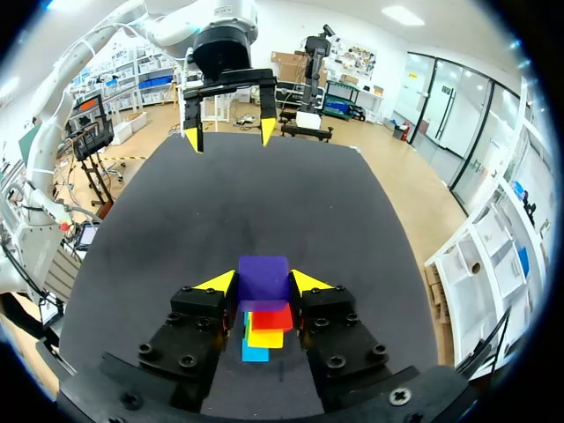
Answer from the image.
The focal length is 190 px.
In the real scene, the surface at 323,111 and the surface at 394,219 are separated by 3.78 metres, point to point.
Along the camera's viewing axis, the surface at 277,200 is 0.38 metres out.
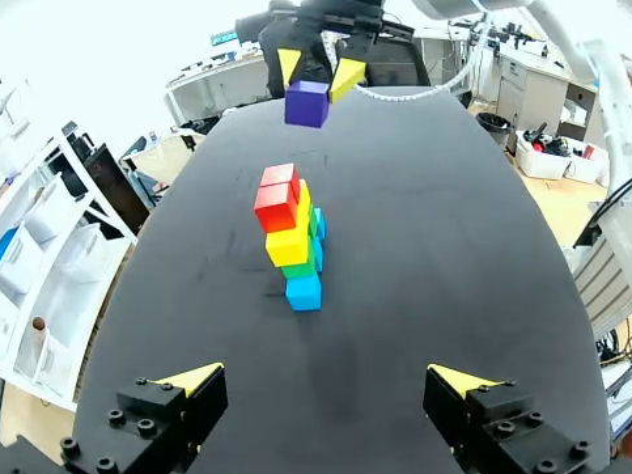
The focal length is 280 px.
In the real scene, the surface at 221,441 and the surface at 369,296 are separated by 0.22 metres, point to point.
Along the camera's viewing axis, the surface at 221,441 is 0.20 metres out.
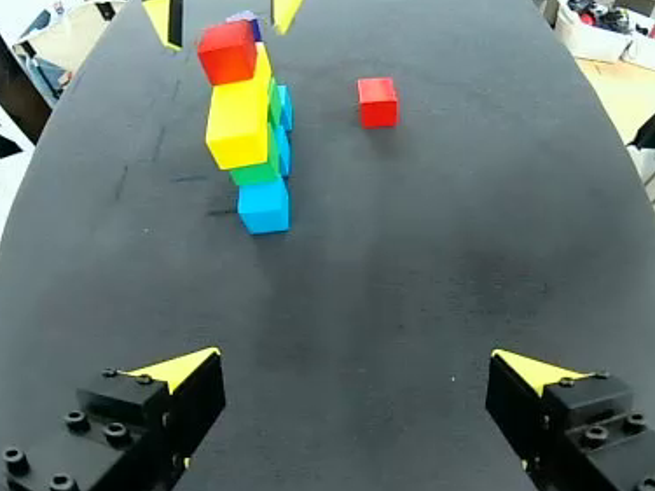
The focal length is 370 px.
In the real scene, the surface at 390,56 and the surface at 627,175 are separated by 0.27 metres, point to point.
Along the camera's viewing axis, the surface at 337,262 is 0.25 metres out.
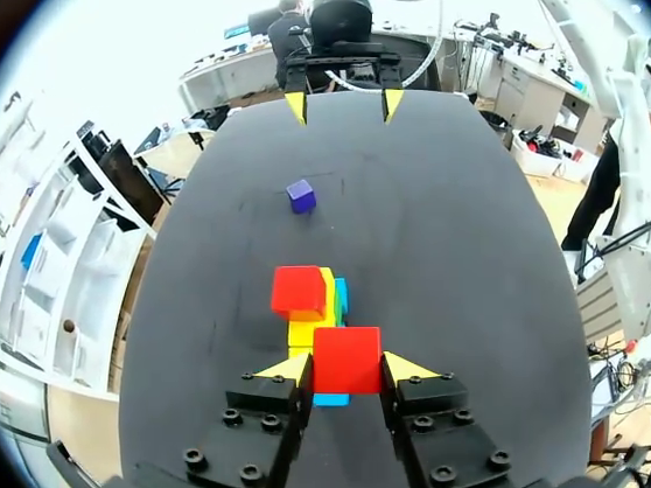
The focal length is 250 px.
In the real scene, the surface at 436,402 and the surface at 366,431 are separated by 0.18 metres, point to point.
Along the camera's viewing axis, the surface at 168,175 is 1.15 metres out.
